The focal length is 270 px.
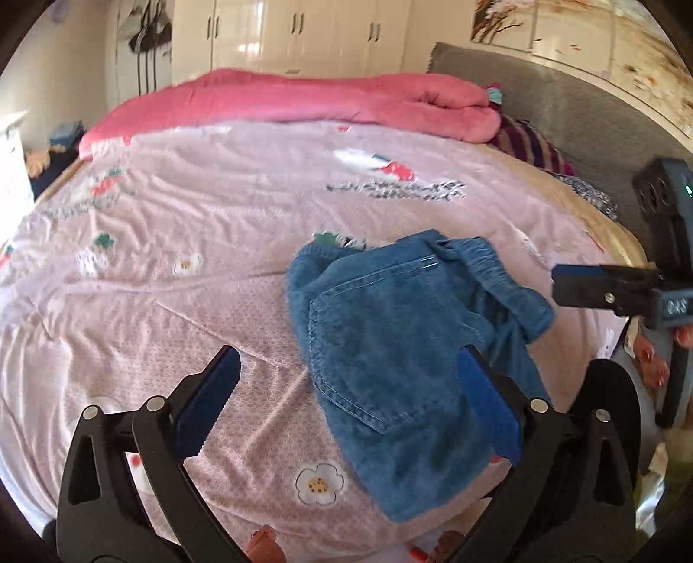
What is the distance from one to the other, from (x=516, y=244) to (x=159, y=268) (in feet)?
1.48

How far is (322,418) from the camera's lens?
15.8 cm

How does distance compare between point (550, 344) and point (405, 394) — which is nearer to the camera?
point (405, 394)

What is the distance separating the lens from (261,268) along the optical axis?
0.841 ft

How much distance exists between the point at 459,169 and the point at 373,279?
0.47 meters

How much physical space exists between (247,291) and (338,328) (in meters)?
0.11

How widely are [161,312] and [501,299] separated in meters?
0.28

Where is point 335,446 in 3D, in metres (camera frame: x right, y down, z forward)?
(-0.007, 0.109, 0.146)

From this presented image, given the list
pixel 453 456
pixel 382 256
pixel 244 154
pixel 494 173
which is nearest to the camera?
pixel 453 456

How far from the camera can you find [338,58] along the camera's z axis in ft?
6.70

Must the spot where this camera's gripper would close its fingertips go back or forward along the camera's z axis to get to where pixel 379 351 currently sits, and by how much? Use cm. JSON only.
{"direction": "forward", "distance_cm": 2.6}

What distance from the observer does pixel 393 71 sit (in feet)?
7.49

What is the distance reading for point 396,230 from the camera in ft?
1.08

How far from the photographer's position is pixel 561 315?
24.3cm

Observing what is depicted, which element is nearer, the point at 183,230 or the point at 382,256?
the point at 382,256

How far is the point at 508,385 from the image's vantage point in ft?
0.24

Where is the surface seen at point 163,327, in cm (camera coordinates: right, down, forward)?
(-15.4, 4.3, 18.5)

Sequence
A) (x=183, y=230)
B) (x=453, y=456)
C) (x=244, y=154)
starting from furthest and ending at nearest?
(x=244, y=154) → (x=183, y=230) → (x=453, y=456)

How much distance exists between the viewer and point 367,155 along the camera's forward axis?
493mm

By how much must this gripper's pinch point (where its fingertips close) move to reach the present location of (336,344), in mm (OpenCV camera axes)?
(-6, 6, 27)

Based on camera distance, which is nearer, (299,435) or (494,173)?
(299,435)

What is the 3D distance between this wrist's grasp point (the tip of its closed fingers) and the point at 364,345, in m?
0.03

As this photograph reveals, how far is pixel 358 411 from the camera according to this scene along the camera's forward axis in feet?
0.46

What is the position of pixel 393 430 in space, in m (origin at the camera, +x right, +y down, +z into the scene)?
(0.027, 0.088, 0.133)

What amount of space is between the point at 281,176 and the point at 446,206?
0.27 meters

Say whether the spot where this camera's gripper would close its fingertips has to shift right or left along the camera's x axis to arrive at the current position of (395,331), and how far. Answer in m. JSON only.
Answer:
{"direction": "right", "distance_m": 0.031}

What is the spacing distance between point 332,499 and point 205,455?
8.6cm
